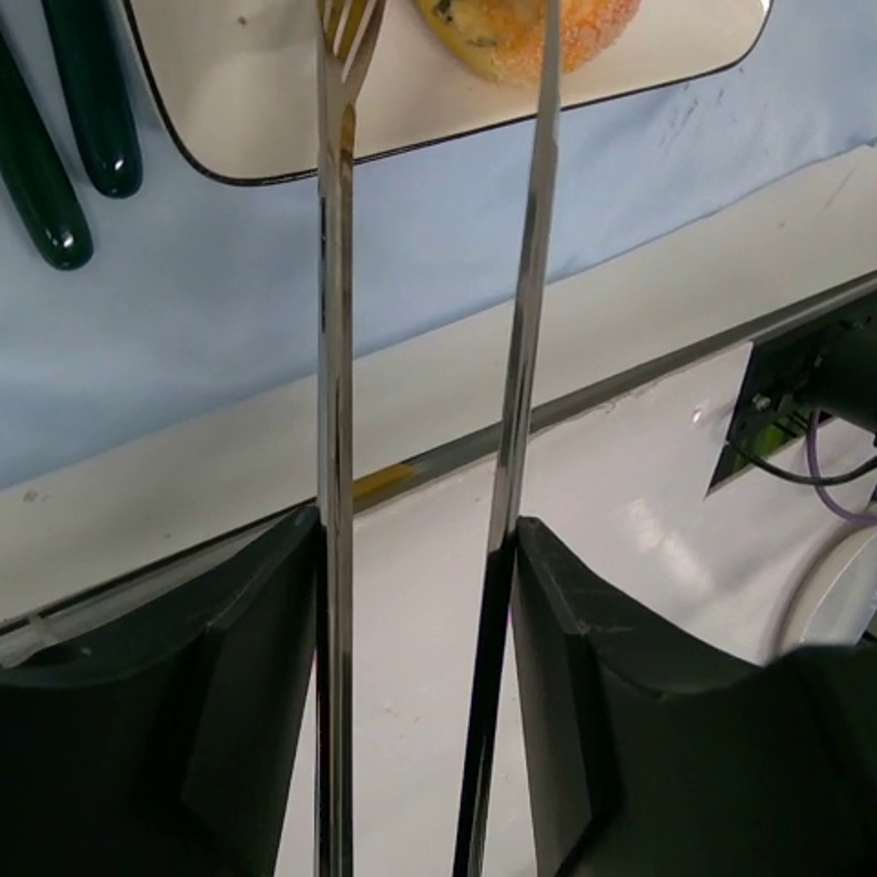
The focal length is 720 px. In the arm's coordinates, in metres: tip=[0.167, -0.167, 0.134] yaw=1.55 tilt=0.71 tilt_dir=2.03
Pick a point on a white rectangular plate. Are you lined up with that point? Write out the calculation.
White rectangular plate: pixel (229, 64)
Where the gripper would land if lowered vertically: (197, 332)
Gap right in the picture ≈ 0.014 m
Gap up in the picture ≈ 0.078 m
Picture right, in the arm's axes = (cos(yaw), sin(yaw)) = (cos(1.55), sin(1.55)) = (0.021, 1.000)
Picture up, in the arm's axes = (-sin(yaw), cos(yaw)) = (-1.000, 0.021)
Move = gap right * picture right + gap up * picture up = 0.014 * (0.021, 1.000) + 0.078 * (-1.000, 0.021) = (-0.078, 0.016) m
Goal = tip + move = (0.167, -0.167) + (-0.078, 0.016) = (0.089, -0.151) m
Length of the move = sqrt((-0.078)^2 + 0.016^2) = 0.080 m
Lined up (within 0.02 m)? 0.080 >= 0.02, so no
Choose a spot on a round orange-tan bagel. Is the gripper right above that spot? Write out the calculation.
Round orange-tan bagel: pixel (497, 35)
Where the gripper would land if lowered vertically: (197, 332)
Gap right in the picture ≈ 0.091 m
Gap up in the picture ≈ 0.082 m
Picture right, in the arm's axes = (cos(yaw), sin(yaw)) = (cos(1.55), sin(1.55)) = (0.021, 1.000)
Picture up, in the arm's axes = (-sin(yaw), cos(yaw)) = (-1.000, 0.021)
Move = gap right * picture right + gap up * picture up = 0.091 * (0.021, 1.000) + 0.082 * (-1.000, 0.021) = (-0.080, 0.093) m
Goal = tip + move = (0.167, -0.167) + (-0.080, 0.093) = (0.087, -0.074) m
Length of the move = sqrt((-0.080)^2 + 0.093^2) = 0.123 m
Lined up (within 0.02 m)? 0.123 >= 0.02, so no
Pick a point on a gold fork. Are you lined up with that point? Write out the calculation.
Gold fork: pixel (351, 46)
Where the gripper would land if lowered vertically: (197, 332)
Gap right in the picture ≈ 0.049 m
Gap up in the picture ≈ 0.080 m
Picture right, in the arm's axes = (cos(yaw), sin(yaw)) = (cos(1.55), sin(1.55)) = (0.021, 1.000)
Picture up, in the arm's axes = (-sin(yaw), cos(yaw)) = (-1.000, 0.021)
Move = gap right * picture right + gap up * picture up = 0.049 * (0.021, 1.000) + 0.080 * (-1.000, 0.021) = (-0.079, 0.051) m
Goal = tip + move = (0.167, -0.167) + (-0.079, 0.051) = (0.088, -0.116) m
Length of the move = sqrt((-0.079)^2 + 0.051^2) = 0.094 m
Lined up (within 0.02 m)? 0.094 >= 0.02, so no
